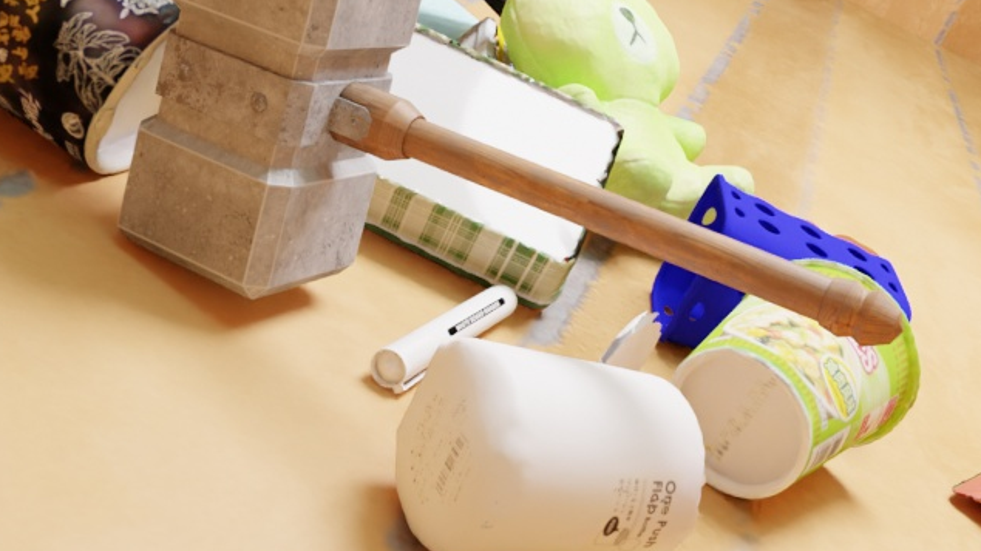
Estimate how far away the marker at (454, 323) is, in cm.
65.3
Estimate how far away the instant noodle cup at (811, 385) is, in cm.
67.3
